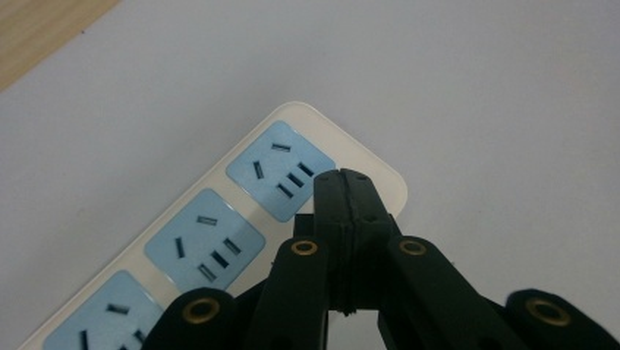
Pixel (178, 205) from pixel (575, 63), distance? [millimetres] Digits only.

245

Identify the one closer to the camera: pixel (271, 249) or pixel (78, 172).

pixel (271, 249)

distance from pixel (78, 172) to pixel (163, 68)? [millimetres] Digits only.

73

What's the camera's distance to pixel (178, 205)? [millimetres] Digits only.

125

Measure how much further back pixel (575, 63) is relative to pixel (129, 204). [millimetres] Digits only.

43

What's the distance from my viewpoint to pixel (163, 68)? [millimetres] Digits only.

184

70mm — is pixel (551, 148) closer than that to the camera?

Nope.

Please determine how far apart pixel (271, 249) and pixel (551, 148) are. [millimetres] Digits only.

165

